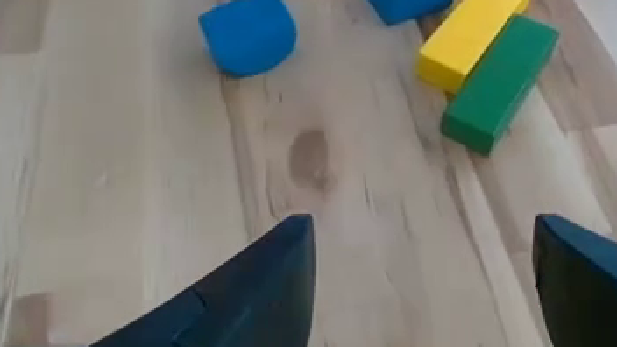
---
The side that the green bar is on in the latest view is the right.
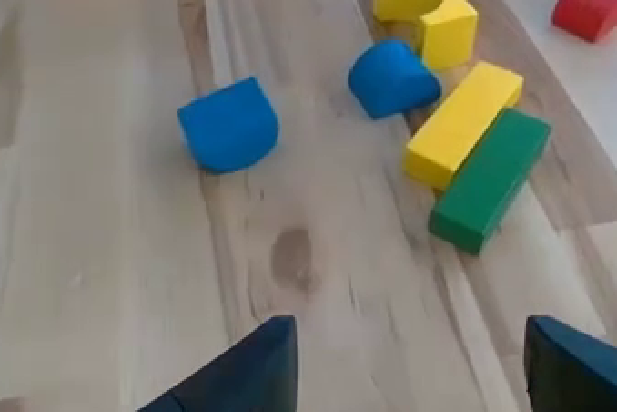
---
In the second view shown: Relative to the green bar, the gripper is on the left.
